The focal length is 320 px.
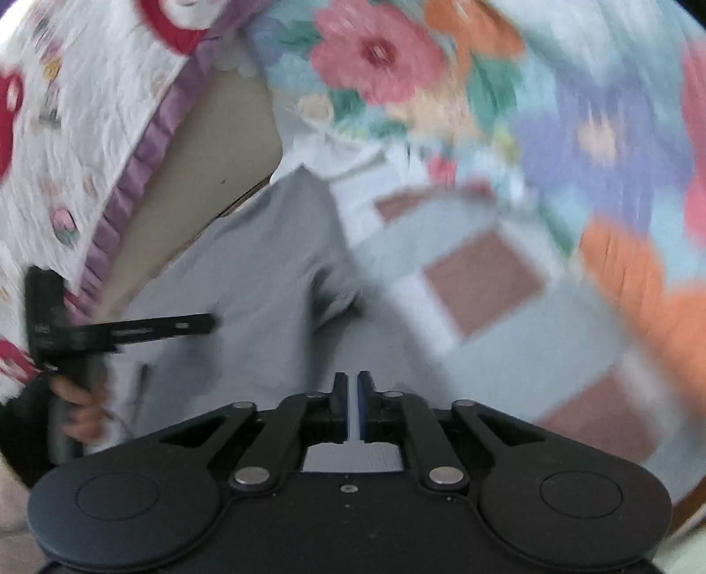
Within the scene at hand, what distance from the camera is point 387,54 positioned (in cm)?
28.9

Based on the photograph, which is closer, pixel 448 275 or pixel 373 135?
pixel 448 275

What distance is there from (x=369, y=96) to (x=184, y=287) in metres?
0.346

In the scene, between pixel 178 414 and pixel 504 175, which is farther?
pixel 178 414

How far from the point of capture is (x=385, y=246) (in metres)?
0.257

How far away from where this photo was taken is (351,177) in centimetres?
33.4

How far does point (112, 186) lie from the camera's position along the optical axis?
364mm

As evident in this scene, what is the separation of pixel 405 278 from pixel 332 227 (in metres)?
0.100

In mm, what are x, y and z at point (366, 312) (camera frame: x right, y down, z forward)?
(13, 4, 231)

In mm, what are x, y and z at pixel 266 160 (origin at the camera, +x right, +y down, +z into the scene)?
(-119, -213, 434)

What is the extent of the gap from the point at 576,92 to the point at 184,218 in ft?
1.704

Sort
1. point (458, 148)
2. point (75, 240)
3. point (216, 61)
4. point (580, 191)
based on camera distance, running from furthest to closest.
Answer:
1. point (75, 240)
2. point (216, 61)
3. point (458, 148)
4. point (580, 191)

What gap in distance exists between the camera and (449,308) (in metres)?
0.201

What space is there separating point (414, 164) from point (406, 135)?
46 millimetres

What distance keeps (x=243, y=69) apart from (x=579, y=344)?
0.458m

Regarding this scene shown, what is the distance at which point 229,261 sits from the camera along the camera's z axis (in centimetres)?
37.5

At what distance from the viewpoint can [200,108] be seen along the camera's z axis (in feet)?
1.134

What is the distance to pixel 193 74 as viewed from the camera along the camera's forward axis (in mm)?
284

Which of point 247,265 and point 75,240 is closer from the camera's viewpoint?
point 247,265

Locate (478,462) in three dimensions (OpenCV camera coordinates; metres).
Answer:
(0.030, 0.037, 0.067)

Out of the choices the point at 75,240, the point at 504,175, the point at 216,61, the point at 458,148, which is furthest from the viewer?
the point at 75,240

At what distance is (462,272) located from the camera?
209mm

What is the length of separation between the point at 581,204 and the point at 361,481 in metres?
0.176
